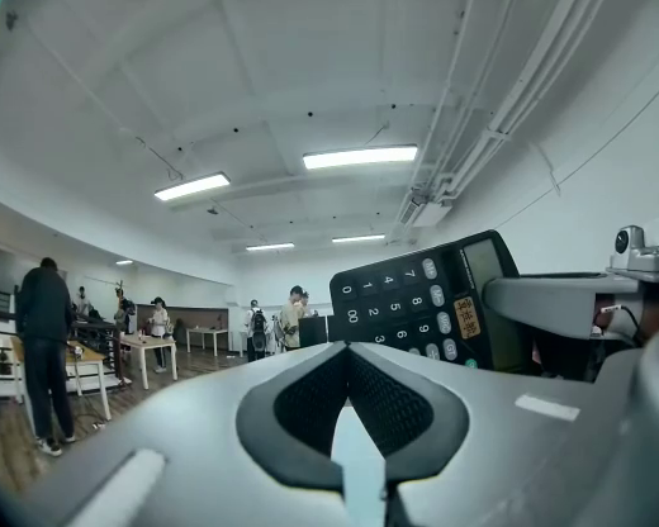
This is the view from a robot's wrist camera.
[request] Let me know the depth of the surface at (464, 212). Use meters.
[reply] ~2.771 meters
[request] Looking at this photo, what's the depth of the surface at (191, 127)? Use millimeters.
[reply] ~1868 millimeters
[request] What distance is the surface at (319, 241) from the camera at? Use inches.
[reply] ~207.3 inches
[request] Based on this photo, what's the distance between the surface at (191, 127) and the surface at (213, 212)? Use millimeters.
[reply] ~1243 millimeters
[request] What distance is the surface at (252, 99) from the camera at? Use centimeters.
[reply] ~167.5 centimeters
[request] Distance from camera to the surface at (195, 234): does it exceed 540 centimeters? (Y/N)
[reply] N
